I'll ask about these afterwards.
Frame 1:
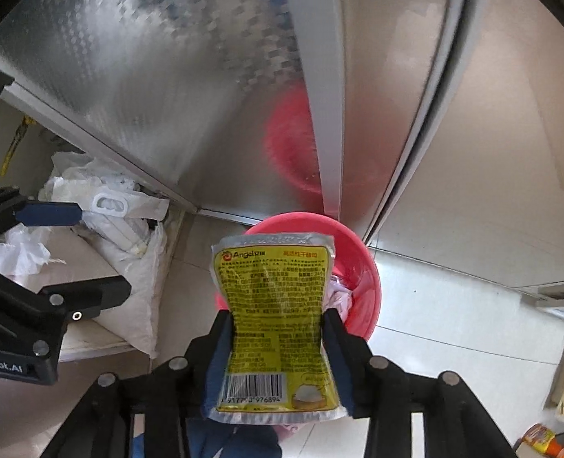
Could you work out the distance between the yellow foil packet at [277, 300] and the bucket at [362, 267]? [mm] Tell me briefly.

~233 mm

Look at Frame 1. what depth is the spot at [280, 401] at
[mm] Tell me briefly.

Approximately 79 mm.

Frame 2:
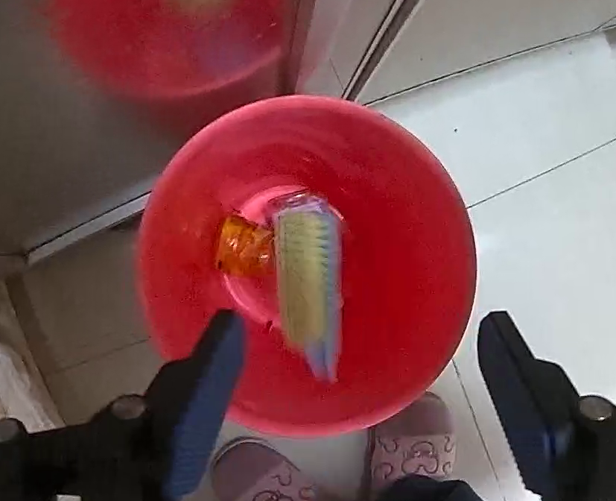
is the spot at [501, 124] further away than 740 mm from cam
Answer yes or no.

no

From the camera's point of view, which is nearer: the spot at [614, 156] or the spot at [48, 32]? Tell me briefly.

Pretty sure it's the spot at [48, 32].

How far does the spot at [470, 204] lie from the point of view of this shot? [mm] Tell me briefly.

About 471 mm from the camera.

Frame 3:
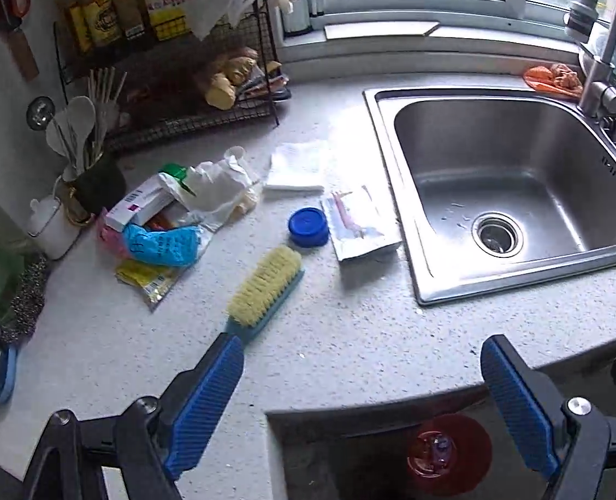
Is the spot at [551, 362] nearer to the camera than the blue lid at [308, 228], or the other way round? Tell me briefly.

Should be the spot at [551, 362].

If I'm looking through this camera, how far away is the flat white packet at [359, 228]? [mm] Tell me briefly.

About 346 mm from the camera.

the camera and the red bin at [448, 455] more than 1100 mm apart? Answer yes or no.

no

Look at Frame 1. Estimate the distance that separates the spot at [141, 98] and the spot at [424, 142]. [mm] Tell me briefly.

Roughly 183 mm.

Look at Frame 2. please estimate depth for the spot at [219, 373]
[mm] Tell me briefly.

That's 99 mm.

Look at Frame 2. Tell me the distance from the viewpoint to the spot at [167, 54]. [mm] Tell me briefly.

168 mm from the camera.

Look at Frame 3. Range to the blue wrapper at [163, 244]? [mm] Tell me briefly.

Roughly 342 mm from the viewpoint.

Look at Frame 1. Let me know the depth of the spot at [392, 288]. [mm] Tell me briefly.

The camera is 449 mm from the spot at [392, 288].

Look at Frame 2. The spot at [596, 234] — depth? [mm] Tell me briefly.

Approximately 491 mm.

